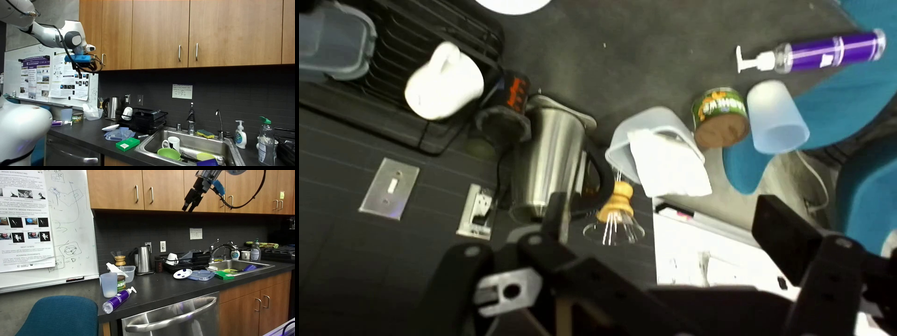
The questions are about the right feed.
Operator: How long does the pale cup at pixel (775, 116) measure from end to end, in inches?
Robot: 5.6 inches
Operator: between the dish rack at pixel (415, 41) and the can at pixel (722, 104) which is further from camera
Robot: the can
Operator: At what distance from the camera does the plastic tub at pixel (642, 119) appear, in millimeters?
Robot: 734 millimeters
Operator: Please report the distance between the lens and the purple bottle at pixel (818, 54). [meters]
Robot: 0.567 meters
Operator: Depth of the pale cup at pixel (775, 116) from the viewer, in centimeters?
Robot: 62.1 centimeters
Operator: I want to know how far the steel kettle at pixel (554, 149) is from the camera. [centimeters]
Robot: 71.3 centimeters
